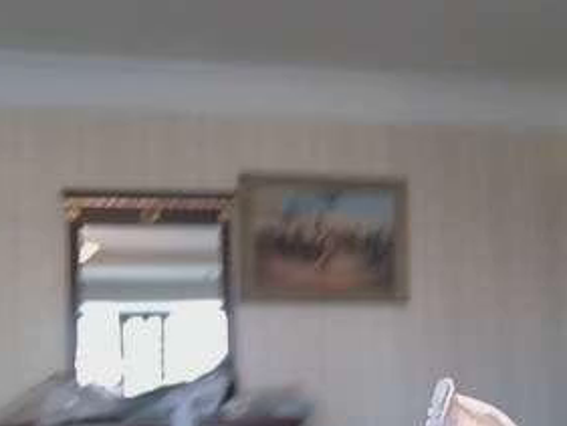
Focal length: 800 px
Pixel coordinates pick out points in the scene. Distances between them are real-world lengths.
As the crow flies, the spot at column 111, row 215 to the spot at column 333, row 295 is one hundred six centimetres.
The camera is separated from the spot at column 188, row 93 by three hundred ninety centimetres.
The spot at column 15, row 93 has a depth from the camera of three hundred eighty centimetres.
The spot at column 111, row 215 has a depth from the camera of three hundred seventy centimetres.
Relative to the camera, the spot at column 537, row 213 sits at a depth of four hundred one centimetres.
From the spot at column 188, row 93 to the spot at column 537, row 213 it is one hundred eighty-two centimetres.
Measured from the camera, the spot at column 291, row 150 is three hundred ninety-one centimetres away.
